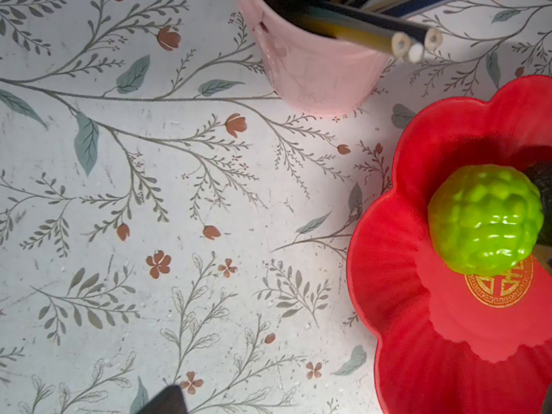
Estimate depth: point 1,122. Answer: It's roughly 288mm from the lens.
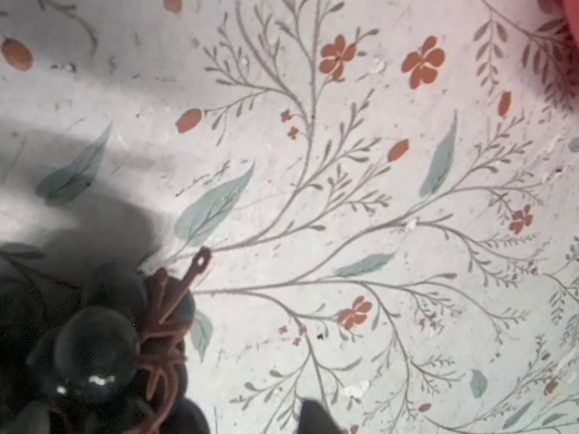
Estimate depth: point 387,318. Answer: It's roughly 234mm from the lens.
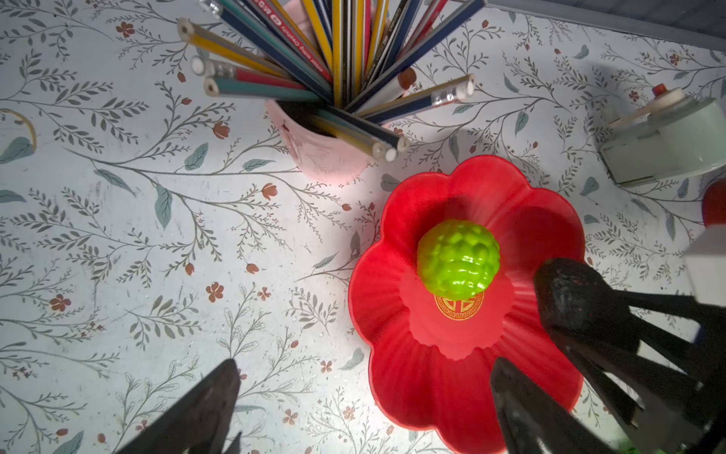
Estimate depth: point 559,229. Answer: It's roughly 266mm from the lens.
